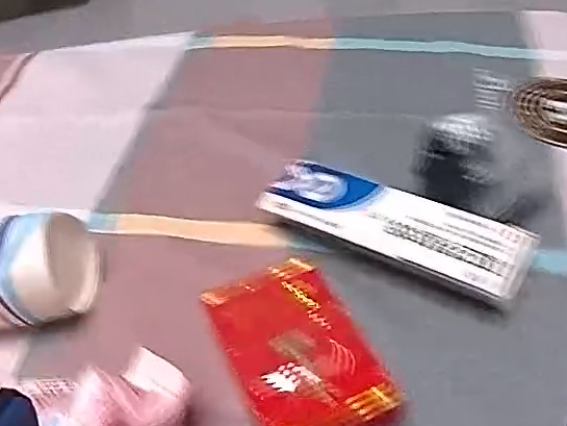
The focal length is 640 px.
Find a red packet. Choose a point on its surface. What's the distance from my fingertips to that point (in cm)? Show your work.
Where the fingertips would meet: pixel (317, 385), depth ≈ 12.9 cm
Red packet: pixel (314, 385), depth ≈ 25.1 cm
Ahead = object depth − fingertip depth = 25.1 − 12.9 = 12.2 cm
Right of the fingertips ≈ 0.0 cm
Down from the fingertips ≈ 3.5 cm
Distance = √(ahead² + right² + down²) = √(12.2² + 0.0² + 3.5²) = 12.7 cm
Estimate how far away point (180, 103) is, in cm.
44.8
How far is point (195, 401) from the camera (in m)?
0.275
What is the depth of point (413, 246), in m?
0.303
